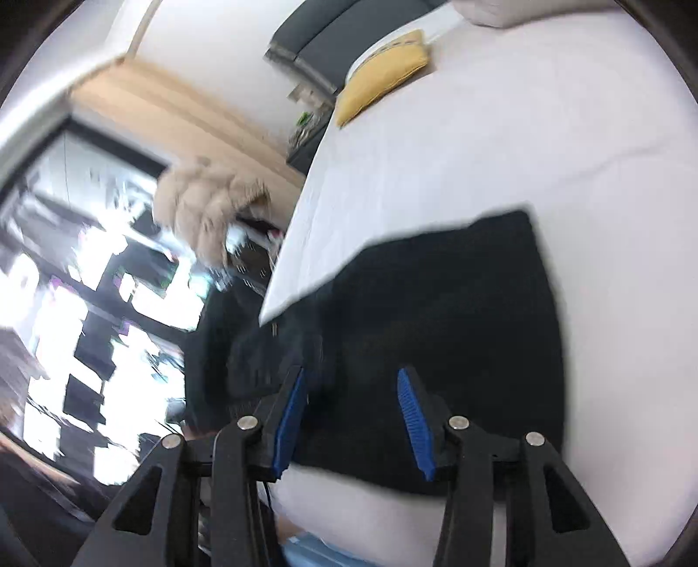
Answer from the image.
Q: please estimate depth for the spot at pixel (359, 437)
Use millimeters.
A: 232 mm
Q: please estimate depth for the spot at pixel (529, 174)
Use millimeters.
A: 206 mm
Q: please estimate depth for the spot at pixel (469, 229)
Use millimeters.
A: 234 mm
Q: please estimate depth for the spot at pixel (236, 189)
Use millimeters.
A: 1256 mm
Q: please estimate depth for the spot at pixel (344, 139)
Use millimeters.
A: 738 mm
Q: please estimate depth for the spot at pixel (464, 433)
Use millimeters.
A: 71 mm
